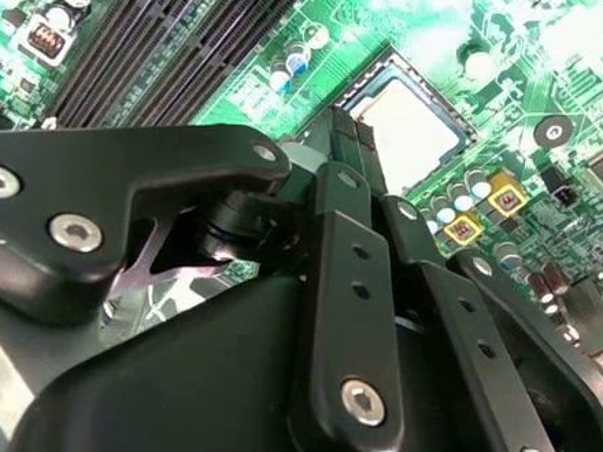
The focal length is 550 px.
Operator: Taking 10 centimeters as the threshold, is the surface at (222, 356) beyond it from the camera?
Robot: no
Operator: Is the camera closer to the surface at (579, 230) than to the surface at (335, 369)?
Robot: no
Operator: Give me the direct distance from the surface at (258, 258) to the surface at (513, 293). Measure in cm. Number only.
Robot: 5.8
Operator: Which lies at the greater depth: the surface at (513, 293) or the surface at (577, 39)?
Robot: surface at (577, 39)
